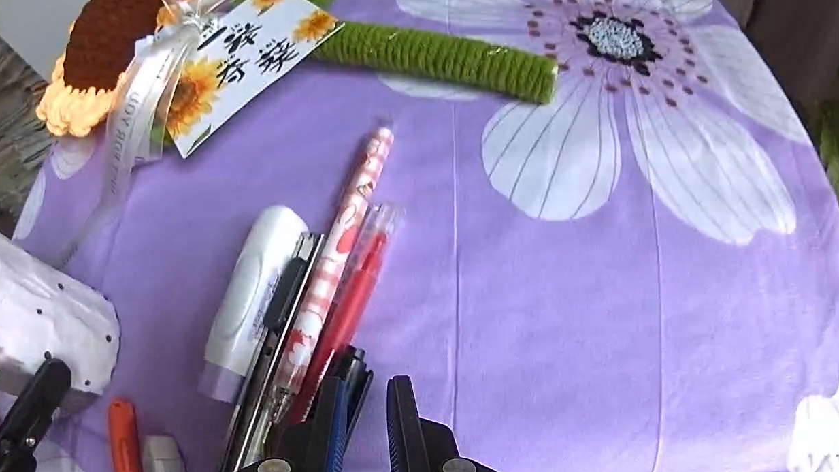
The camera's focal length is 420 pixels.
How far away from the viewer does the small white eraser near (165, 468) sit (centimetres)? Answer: Estimated at 14 cm.
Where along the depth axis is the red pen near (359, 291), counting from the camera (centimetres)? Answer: Approximately 15 cm.
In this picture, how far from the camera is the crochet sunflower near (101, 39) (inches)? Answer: I'd say 9 in.
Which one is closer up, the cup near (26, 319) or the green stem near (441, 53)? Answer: The cup.
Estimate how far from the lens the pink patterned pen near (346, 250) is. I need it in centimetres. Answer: The depth is 16 cm.
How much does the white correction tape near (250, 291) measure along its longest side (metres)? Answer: Maybe 0.08 m.
